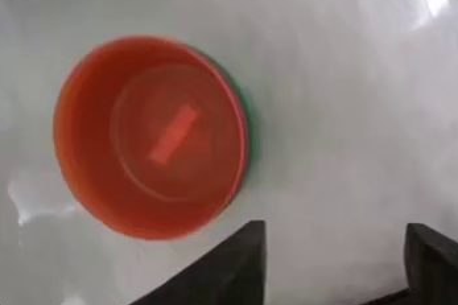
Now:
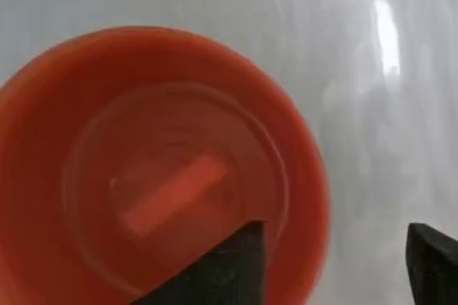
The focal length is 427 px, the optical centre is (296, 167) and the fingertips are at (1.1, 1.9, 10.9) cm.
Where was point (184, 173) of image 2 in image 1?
[176, 119]
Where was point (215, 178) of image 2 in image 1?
[194, 118]
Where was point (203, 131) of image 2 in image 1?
[182, 90]
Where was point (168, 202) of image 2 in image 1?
[172, 139]
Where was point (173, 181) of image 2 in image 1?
[171, 125]
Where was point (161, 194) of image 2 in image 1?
[167, 135]
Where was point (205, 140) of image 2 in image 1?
[184, 95]
